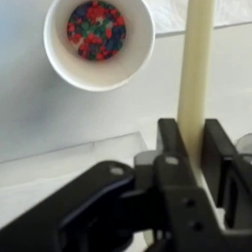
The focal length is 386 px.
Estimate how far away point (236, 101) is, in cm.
45.1
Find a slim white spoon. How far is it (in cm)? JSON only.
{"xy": [198, 35], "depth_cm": 14.9}
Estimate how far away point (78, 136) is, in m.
0.44
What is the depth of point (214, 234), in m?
0.09
